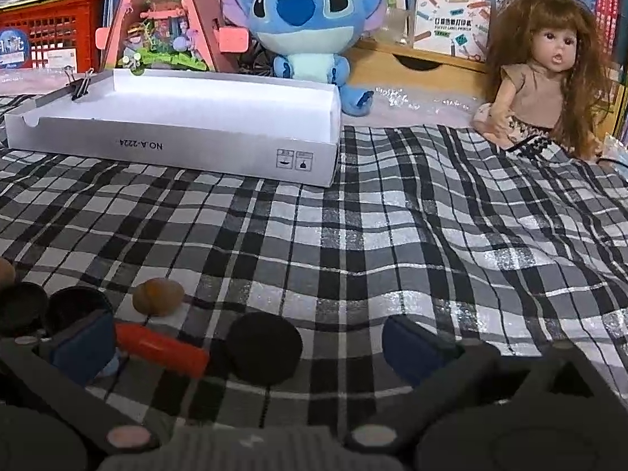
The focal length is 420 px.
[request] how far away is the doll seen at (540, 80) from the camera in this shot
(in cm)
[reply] 44.1 cm.
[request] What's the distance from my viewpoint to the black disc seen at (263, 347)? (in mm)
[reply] 175 mm.
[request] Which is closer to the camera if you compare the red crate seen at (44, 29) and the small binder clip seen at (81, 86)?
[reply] The small binder clip.
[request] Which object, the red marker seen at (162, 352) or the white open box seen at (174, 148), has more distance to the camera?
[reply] The white open box.
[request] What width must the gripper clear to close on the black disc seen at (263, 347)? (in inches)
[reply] 1.3 in.
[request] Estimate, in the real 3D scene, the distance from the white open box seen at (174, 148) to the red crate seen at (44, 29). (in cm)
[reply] 49.3 cm.
